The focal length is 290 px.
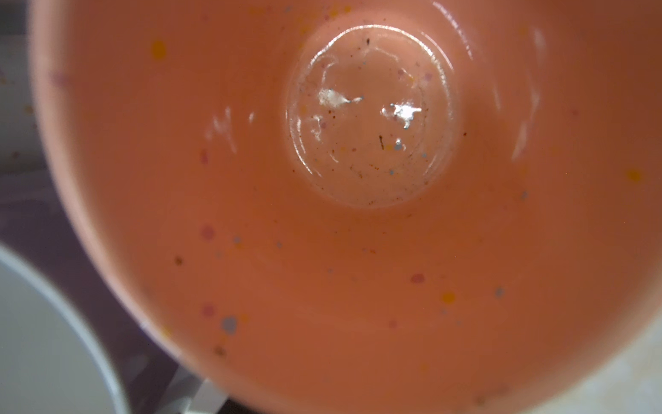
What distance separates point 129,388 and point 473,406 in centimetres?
6.4

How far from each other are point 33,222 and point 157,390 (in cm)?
4.2

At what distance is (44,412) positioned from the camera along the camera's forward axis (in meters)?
0.107

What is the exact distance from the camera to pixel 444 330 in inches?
2.22

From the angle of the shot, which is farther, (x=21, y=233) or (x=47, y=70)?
(x=21, y=233)

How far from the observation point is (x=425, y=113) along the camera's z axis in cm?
10.8

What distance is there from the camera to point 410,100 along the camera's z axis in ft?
0.355

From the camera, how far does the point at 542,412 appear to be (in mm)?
159

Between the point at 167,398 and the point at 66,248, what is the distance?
0.126ft

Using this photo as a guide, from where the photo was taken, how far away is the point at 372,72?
0.107 m

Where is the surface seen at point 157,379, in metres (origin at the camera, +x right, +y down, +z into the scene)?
(-0.038, 0.035, 0.070)

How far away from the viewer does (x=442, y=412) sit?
45 millimetres

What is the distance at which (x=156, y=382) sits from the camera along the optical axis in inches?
2.75

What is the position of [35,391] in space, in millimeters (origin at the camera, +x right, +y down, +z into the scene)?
(-99, 57, 111)

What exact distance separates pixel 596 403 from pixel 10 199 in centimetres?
24.9

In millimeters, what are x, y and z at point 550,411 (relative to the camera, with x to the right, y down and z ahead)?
(120, 103, 158)

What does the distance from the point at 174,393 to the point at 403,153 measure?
99mm

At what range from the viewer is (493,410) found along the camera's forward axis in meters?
0.042

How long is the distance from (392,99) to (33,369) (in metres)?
0.158
